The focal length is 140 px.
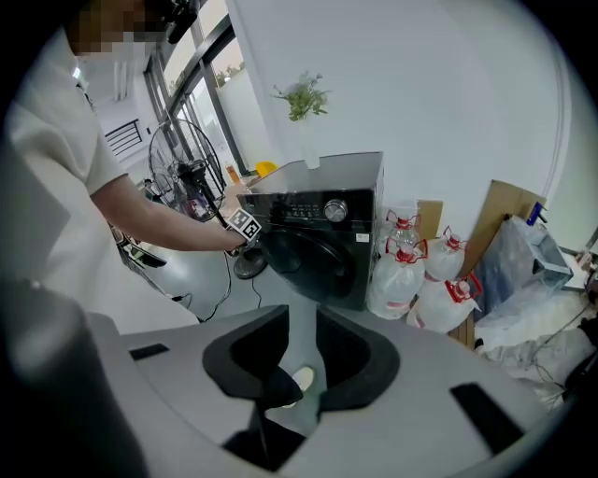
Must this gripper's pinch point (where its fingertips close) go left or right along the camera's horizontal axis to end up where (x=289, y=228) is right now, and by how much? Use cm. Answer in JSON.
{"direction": "left", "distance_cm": 4.5}

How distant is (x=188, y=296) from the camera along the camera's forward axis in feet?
4.35

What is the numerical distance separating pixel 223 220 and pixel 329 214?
105.7 centimetres

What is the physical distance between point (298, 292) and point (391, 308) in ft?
2.17

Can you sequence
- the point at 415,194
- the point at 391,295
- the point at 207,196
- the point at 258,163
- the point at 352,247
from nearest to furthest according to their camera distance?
the point at 352,247
the point at 391,295
the point at 415,194
the point at 207,196
the point at 258,163

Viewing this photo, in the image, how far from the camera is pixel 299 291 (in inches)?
40.21

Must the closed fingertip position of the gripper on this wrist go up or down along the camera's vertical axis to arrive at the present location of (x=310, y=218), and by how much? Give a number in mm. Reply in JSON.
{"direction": "up", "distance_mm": 116}

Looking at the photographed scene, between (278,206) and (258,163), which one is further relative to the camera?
(258,163)

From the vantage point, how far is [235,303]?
114.0 cm

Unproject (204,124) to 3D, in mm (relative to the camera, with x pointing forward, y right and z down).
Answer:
(1677, -1623, -1880)

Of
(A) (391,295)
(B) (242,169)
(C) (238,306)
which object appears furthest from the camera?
(B) (242,169)

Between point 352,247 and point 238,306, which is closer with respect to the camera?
point 352,247

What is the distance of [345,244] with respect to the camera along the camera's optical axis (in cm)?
46.1

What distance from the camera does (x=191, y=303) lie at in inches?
48.72

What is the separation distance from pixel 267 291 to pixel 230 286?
45.7cm

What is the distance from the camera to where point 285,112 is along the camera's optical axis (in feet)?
2.88

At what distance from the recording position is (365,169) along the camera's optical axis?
0.42 meters

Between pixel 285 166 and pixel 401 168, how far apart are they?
0.74 metres

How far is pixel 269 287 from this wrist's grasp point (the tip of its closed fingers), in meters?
1.19

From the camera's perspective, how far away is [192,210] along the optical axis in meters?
2.82

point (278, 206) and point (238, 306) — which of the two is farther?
point (238, 306)

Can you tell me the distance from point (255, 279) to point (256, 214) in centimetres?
89.2

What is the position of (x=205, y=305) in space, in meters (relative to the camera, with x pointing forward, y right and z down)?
(1.189, -0.986, 0.685)

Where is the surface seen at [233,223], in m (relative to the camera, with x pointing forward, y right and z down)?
(0.408, -0.213, -0.045)

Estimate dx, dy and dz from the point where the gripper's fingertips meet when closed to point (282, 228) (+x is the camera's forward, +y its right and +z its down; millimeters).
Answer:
(461, -73, -93)

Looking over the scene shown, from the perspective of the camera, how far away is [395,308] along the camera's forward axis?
2.084 feet

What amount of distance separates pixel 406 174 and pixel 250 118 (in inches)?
67.24
